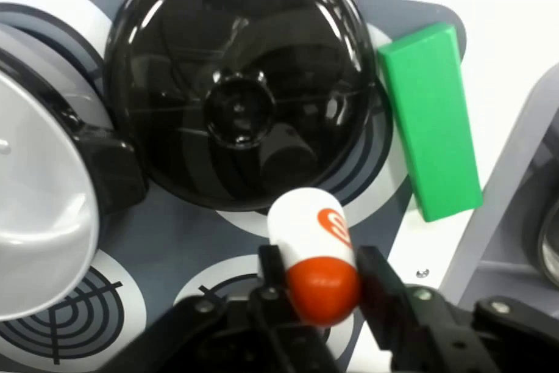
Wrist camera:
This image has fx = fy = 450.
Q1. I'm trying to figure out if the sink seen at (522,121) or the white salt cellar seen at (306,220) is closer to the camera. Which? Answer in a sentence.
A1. Looking at the sink seen at (522,121) and the white salt cellar seen at (306,220), the camera sits closer to the white salt cellar.

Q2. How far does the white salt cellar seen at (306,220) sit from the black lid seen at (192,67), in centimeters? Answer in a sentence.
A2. The vector from the black lid seen at (192,67) to the white salt cellar seen at (306,220) has a length of 8.3 cm.

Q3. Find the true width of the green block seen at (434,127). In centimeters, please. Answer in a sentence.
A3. The green block seen at (434,127) has a width of 3.0 cm.

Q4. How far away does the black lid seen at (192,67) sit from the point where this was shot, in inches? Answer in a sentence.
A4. The distance from the camera to the black lid seen at (192,67) is 7.6 in.

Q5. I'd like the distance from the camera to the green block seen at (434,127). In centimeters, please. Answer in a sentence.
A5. Looking through the camera, the green block seen at (434,127) is about 20.3 cm away.

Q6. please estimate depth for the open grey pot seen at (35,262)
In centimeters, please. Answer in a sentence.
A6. The depth of the open grey pot seen at (35,262) is 23.5 cm.

